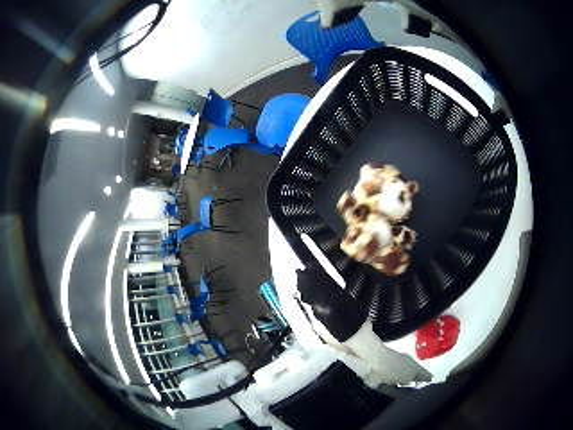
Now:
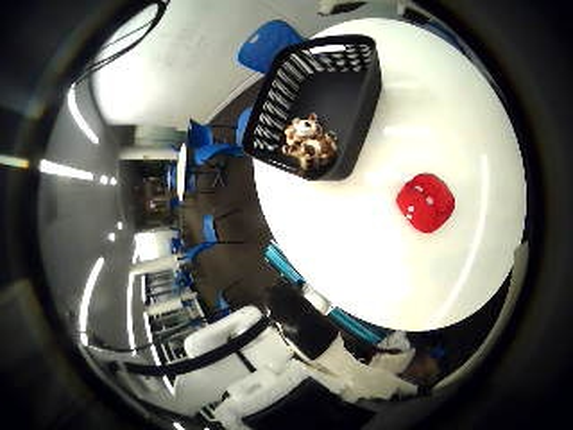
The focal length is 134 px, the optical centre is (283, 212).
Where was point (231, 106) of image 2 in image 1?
[262, 85]
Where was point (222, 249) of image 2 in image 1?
[214, 235]
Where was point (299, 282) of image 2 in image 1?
[287, 328]
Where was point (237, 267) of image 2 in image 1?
[225, 253]
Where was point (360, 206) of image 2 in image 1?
hidden
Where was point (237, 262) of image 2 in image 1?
[226, 248]
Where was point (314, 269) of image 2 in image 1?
[310, 338]
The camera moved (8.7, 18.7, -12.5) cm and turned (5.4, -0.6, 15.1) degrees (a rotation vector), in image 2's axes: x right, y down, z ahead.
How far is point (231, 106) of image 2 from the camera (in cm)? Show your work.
In image 1: (262, 85)
Lens distortion: too large to triangulate
Depth by eye ≈ 231.0 cm
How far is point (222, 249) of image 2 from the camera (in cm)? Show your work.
In image 1: (214, 235)
Lens distortion: too large to triangulate
Depth by eye ≈ 267.9 cm
